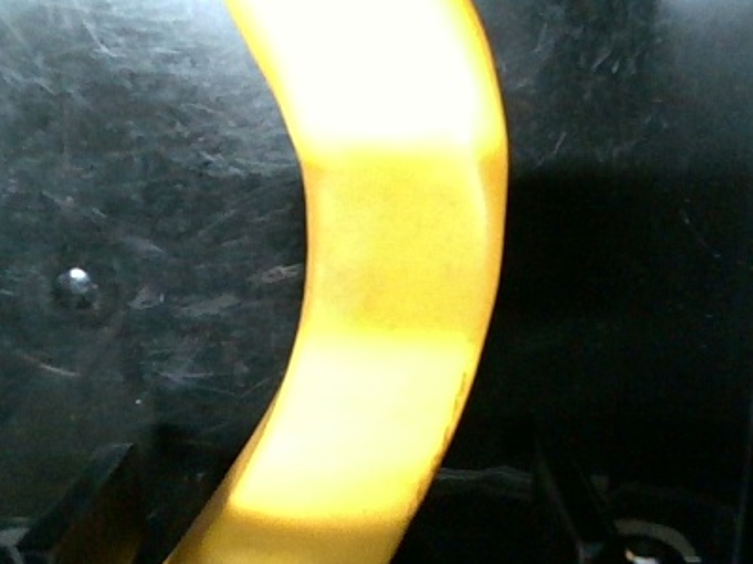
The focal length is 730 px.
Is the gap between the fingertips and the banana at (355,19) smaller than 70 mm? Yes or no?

no

